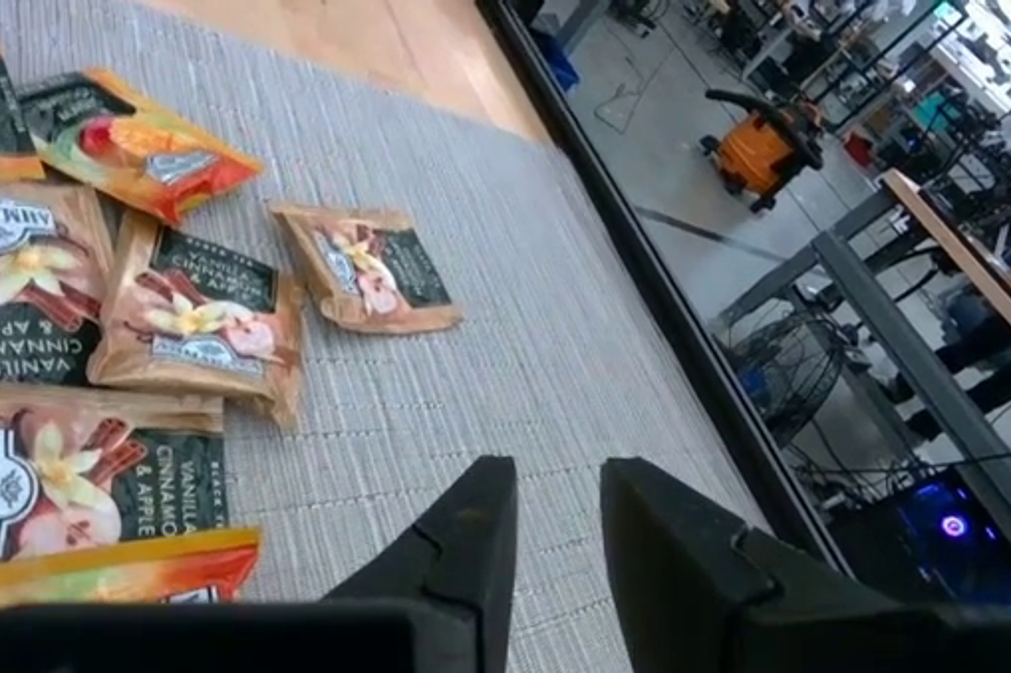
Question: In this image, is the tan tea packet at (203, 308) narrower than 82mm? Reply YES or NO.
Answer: YES.

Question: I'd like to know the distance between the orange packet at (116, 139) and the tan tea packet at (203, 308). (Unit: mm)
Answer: 75

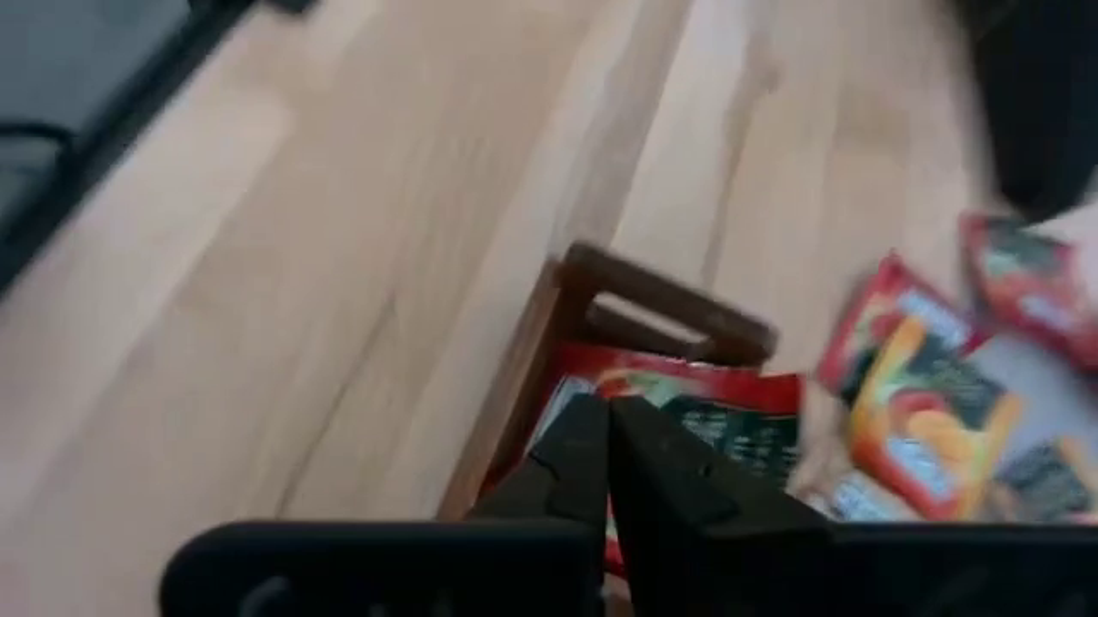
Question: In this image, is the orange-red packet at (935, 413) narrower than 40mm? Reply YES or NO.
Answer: NO.

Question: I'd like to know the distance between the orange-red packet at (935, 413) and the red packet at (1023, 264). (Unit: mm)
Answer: 105

